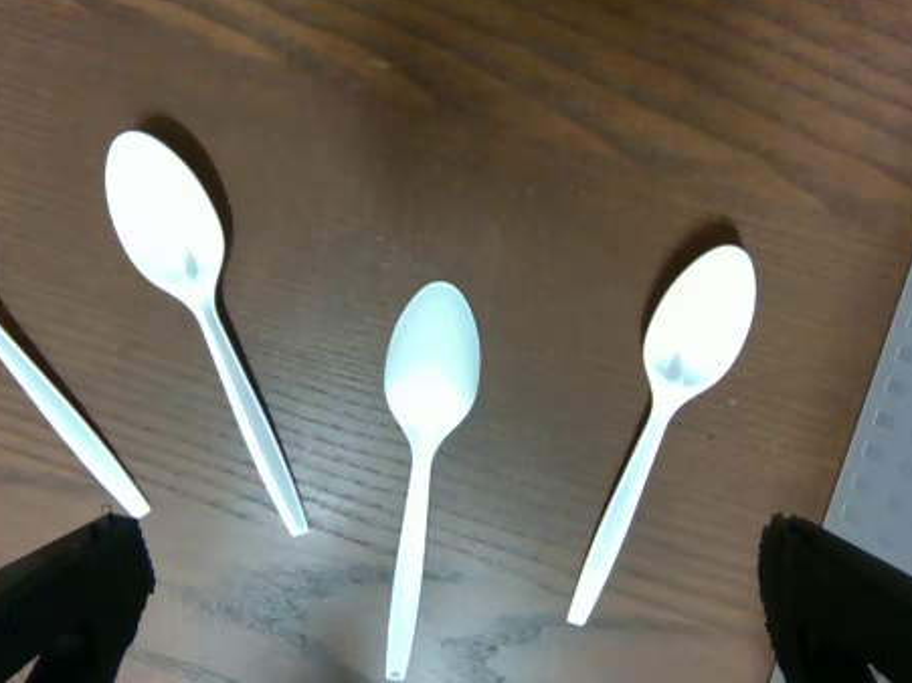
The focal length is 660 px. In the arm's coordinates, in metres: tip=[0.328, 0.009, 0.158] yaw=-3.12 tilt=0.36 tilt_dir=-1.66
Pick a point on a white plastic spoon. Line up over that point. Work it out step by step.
White plastic spoon: at (433, 352)
Going straight down, the gripper lands at: (425, 364)
Error right in the image ≈ 0.003 m
Error up in the image ≈ 0.004 m
Image right, in the arm's axes = (cos(yaw), sin(yaw)) = (cos(-3.12), sin(-3.12)) = (-1.000, -0.022)
Image up, in the arm's axes = (-sin(yaw), cos(yaw)) = (0.022, -1.000)
Move = error right × image right + error up × image up = 0.003 × (-1.000, -0.022) + 0.004 × (0.022, -1.000) = (-0.003, -0.004) m
Target = tip + move = (0.328, 0.009) + (-0.003, -0.004) = (0.325, 0.005) m
Length of the move = √((-0.003)² + (-0.004)²) = 0.005 m
Lined up already (within 0.02 m)? 0.005 < 0.02, so yes
